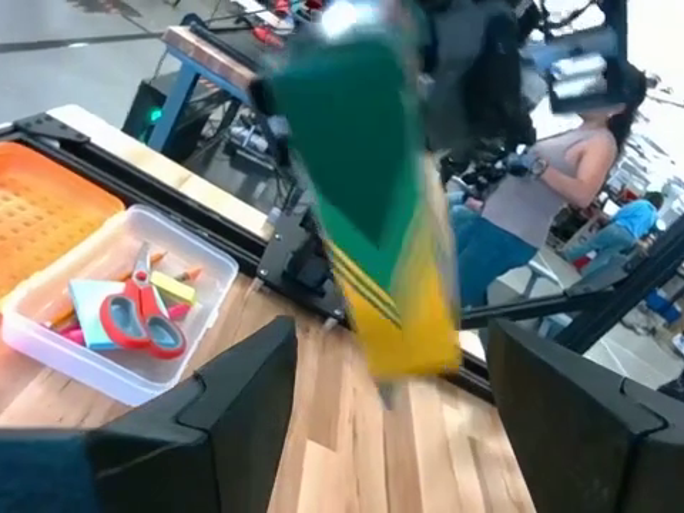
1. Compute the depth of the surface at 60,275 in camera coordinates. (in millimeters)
about 400 mm
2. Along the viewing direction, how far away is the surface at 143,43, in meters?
about 3.933 m
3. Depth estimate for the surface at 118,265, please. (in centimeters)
about 48.1 cm
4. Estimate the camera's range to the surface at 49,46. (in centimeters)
about 294.9 cm
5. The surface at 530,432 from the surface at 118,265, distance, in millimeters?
about 476 mm
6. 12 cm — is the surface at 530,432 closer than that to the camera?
yes
